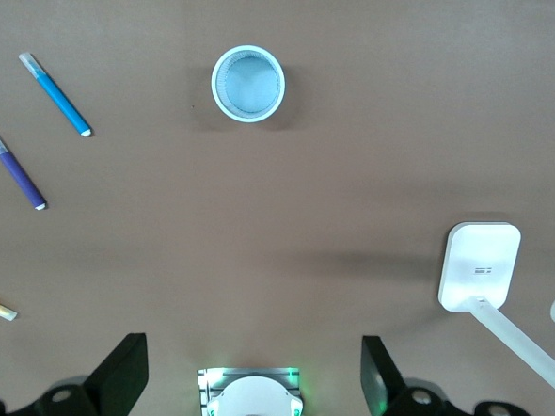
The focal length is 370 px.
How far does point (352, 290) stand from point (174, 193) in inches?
13.74

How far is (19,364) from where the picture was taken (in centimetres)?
68.6

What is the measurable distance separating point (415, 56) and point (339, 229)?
28.8 centimetres

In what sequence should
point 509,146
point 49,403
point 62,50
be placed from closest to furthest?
point 49,403, point 62,50, point 509,146

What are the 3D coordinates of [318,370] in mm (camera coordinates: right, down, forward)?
(80, 315, 699)

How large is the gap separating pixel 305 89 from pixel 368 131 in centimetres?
11.6

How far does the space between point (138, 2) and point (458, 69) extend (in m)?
0.467

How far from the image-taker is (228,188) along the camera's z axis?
1.925ft

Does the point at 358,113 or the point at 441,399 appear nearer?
the point at 441,399

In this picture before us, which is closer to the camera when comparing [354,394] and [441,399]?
[441,399]

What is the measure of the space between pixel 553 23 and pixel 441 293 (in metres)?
0.445

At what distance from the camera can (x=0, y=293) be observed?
2.096ft

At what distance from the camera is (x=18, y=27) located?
20.17 inches

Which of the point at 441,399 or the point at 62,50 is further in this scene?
the point at 62,50

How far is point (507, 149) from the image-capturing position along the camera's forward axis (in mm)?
572

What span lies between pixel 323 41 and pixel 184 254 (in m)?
0.400

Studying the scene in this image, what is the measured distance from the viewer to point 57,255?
24.34 inches

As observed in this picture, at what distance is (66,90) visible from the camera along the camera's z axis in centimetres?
53.8

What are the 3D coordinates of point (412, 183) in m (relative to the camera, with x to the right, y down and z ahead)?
(0.219, -0.040, 0.587)

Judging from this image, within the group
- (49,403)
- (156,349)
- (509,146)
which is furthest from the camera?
(156,349)

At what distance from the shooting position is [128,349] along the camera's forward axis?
0.133 m

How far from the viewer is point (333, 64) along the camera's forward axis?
20.91 inches

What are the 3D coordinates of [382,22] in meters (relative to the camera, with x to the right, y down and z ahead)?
(0.149, -0.264, 0.514)
